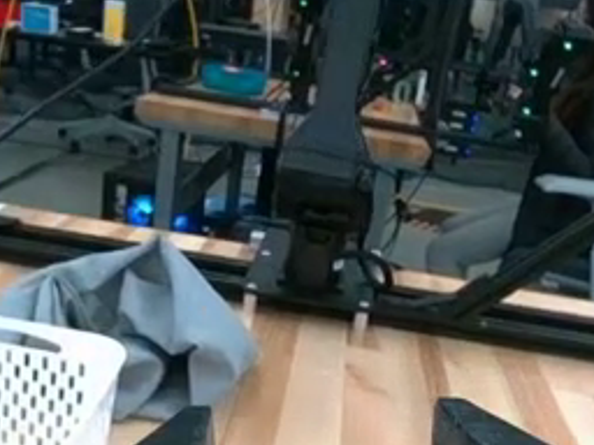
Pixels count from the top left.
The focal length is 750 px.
The estimated depth of point (33, 429) from the camera is 42.9 centimeters.
Comparing point (309, 318) with point (114, 22), the object at greater depth is point (114, 22).
Relative to the camera, point (263, 411) sits at a depth of 53.9 centimeters.
